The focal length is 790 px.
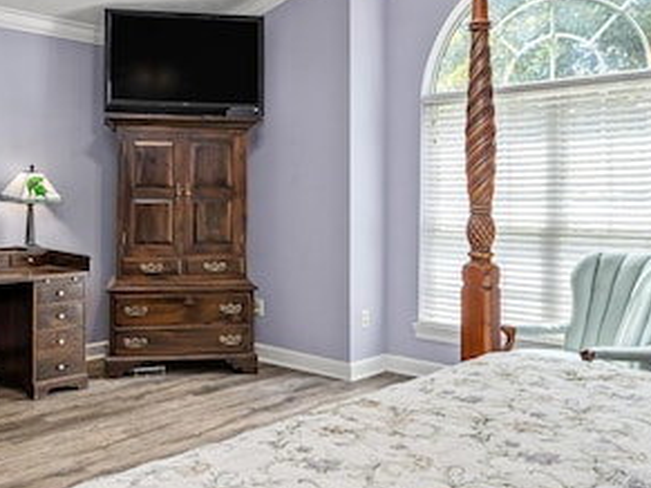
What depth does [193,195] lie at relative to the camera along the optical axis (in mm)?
5063

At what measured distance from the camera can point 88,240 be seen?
208 inches

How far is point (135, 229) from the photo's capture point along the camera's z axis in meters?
4.95

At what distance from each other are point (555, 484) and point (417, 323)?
3766mm

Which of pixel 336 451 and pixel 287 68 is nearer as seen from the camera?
pixel 336 451

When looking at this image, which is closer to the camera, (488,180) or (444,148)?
(488,180)

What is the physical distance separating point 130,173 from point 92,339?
123cm

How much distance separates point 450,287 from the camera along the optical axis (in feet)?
16.7

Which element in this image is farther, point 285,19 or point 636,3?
point 285,19

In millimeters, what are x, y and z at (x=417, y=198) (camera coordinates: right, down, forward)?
(559, -297, 5167)

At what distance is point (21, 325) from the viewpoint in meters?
4.33

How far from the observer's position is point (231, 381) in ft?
16.0

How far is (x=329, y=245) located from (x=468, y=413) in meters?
3.29

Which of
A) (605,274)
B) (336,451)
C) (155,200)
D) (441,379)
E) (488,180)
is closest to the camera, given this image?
(336,451)

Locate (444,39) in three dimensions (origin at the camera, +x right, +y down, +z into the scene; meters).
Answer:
(0.71, -1.27, 5.00)

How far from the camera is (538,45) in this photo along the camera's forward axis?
4714mm

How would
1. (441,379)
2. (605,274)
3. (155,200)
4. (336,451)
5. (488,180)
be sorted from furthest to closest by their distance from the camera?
(155,200)
(605,274)
(488,180)
(441,379)
(336,451)

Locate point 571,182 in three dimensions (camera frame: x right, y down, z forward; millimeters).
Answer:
(1327, -349, 4628)

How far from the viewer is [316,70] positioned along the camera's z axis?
512 centimetres

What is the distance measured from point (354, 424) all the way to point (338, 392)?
10.1ft

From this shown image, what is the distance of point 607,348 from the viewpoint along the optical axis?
3.66 meters

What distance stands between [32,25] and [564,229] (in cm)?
345

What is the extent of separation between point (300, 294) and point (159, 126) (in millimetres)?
1433
